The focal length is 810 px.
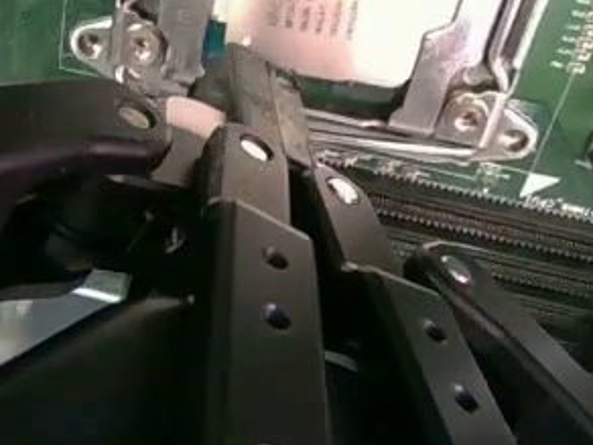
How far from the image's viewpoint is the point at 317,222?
4.66 inches

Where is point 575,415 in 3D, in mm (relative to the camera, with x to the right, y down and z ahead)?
(33, 23, 105)

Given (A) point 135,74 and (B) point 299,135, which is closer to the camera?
(B) point 299,135

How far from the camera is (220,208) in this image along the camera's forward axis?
0.10 meters

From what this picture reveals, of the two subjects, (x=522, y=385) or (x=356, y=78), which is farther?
(x=356, y=78)

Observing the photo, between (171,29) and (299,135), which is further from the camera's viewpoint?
(171,29)

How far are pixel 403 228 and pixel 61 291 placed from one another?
10.4cm

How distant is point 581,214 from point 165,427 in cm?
14.2

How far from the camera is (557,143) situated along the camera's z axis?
18.2 cm

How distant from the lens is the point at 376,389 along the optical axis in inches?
3.74

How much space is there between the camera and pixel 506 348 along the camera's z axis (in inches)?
4.39

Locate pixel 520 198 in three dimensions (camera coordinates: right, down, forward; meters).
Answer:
(0.050, -0.006, 0.191)

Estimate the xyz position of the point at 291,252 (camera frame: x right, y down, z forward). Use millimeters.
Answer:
(-1, 3, 97)

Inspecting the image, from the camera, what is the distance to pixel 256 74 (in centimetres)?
14.8

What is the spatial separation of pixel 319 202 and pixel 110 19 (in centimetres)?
7.8

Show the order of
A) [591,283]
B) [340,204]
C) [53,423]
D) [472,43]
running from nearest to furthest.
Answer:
[53,423] → [340,204] → [472,43] → [591,283]

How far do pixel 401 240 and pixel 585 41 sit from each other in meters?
0.06

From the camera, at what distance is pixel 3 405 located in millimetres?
67

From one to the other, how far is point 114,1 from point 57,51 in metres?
0.02

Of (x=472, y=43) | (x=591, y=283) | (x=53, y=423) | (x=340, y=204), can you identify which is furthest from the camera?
(x=591, y=283)

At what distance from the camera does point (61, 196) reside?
10.1cm

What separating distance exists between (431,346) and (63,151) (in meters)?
0.05

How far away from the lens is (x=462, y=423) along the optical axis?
85 millimetres
